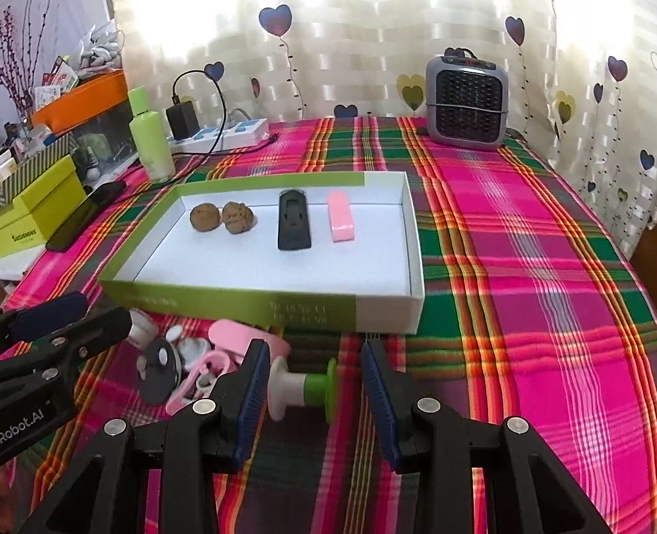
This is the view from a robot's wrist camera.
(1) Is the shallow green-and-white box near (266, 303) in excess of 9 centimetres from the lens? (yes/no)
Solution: yes
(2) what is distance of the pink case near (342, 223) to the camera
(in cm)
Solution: I'd say 23.5 centimetres.
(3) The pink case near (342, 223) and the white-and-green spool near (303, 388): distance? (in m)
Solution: 0.136 metres or so.
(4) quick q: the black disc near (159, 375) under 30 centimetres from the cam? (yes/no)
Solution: yes
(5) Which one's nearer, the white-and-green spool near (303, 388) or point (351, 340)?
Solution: The white-and-green spool near (303, 388) sits closer.
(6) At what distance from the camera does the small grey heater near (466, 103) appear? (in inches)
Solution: About 13.3 inches.
